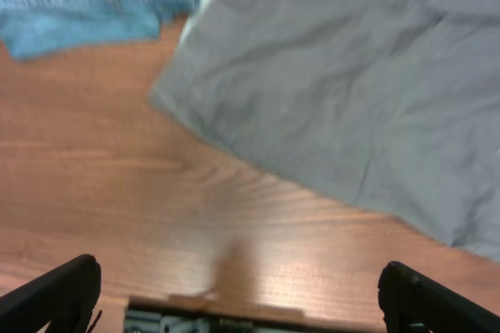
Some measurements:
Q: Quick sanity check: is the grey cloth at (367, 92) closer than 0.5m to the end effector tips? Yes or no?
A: yes
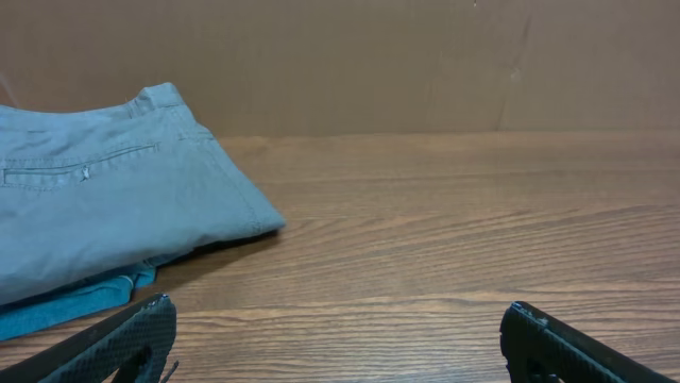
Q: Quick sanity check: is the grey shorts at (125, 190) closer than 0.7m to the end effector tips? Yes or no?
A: yes
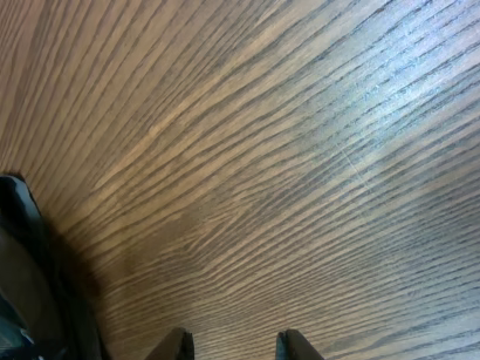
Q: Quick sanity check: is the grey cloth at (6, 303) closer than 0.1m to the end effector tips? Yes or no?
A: no
